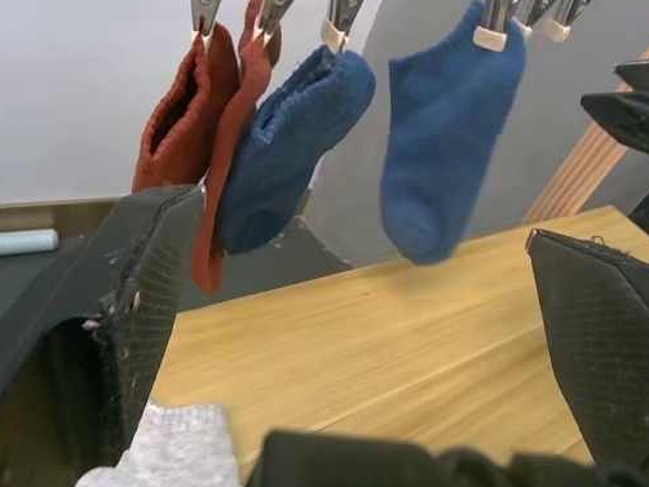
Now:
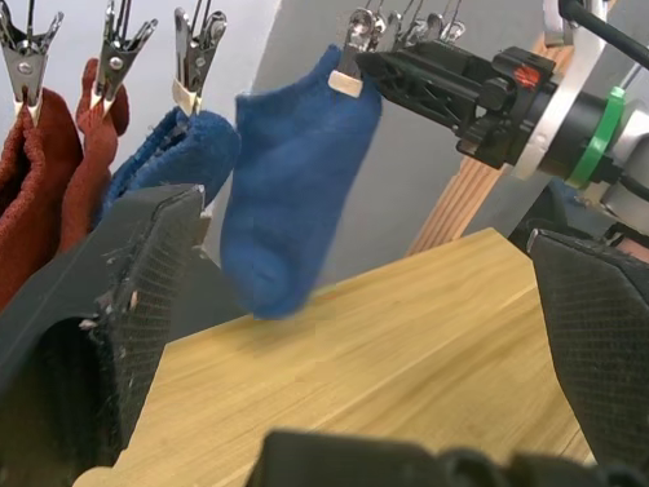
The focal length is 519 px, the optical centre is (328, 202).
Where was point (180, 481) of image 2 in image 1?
[311, 404]
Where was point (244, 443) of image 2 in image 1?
[370, 379]
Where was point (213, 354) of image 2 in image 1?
[337, 298]
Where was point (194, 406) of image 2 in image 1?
[321, 341]
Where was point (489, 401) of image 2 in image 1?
hidden
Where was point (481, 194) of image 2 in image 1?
[605, 168]
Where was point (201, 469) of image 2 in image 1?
[329, 397]
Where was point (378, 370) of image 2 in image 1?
[494, 330]
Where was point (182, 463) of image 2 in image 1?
[312, 389]
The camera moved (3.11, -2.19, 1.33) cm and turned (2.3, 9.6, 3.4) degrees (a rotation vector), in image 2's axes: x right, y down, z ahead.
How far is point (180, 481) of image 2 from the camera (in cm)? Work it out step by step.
Same point in image 1: (311, 404)
Lens distortion: small
Corrected for the turn = (311, 404) rotated by (-2.3, -9.6, -3.4) degrees = (235, 436)
Parallax in x = 235 − 180 = 55 px
Pixels from centre = 235 − 328 = -93 px
Depth = (focal length × move right − pixels from centre × move ahead) / parallax = (519 × 3.11 − (-93) × 1.33) / 55 = (1614.09 − (-123.69)) / 55 = 1737.78 / 55 = 31.6 cm
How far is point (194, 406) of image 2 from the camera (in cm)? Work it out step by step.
Same point in image 1: (321, 341)
Lens distortion: small
Corrected for the turn = (321, 341) rotated by (-2.3, -9.6, -3.4) degrees = (242, 369)
Parallax in x = 242 − 194 = 48 px
Pixels from centre = 242 − 328 = -86 px
Depth = (focal length × move right − pixels from centre × move ahead) / parallax = (519 × 3.11 − (-86) × 1.33) / 48 = (1614.09 − (-114.38)) / 48 = 1728.47 / 48 = 36.0 cm
